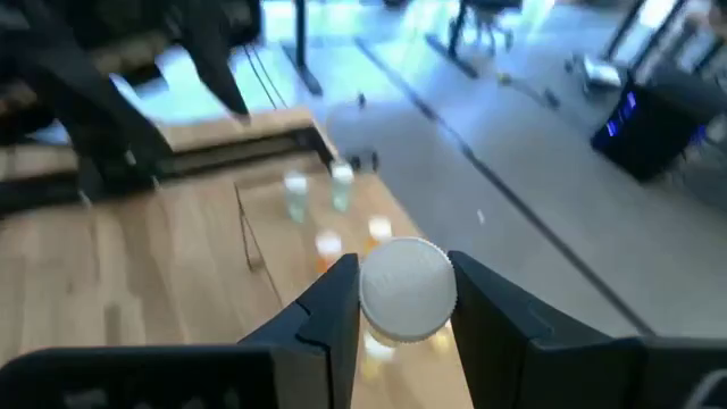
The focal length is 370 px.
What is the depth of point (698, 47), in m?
2.582
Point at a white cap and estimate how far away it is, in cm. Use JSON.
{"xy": [407, 289], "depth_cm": 9.3}
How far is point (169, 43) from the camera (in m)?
0.244
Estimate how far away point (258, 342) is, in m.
0.057
